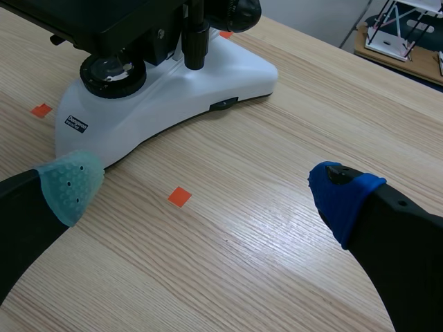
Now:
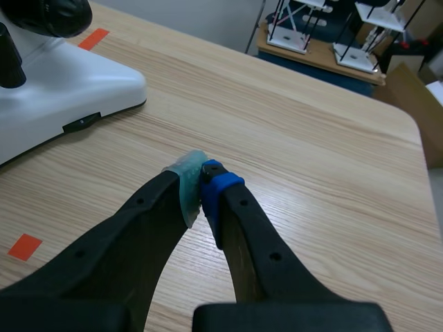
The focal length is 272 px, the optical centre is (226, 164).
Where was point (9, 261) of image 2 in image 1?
[169, 205]
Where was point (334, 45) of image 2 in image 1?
[440, 54]
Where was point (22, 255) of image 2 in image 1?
[178, 202]
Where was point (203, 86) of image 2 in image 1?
[321, 85]
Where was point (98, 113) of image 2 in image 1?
[236, 98]
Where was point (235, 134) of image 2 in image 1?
[350, 133]
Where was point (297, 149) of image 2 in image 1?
[409, 156]
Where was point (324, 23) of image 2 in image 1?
[431, 30]
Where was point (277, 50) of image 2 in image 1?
[375, 55]
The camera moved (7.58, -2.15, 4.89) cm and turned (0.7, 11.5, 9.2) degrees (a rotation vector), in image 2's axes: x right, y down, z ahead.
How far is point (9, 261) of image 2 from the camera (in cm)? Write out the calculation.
In image 1: (169, 205)
Lens distortion: small
Without the rotation = (169, 205) rotated by (-0.7, -11.5, -9.2) degrees = (117, 225)
Disparity in x = 117 - 9 = 108 px
Pixels from centre = 117 - 226 = -109 px
Depth = (focal length · move right - pixels from centre · move ahead) / disparity = (272 · 7.58 - (-109) · 4.89) / 108 = (2061.76 - (-533.01)) / 108 = 2594.77 / 108 = 24.0 cm
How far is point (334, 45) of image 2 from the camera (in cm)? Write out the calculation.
In image 1: (440, 54)
Lens distortion: too large to triangulate
Estimated depth ≈ 110.7 cm
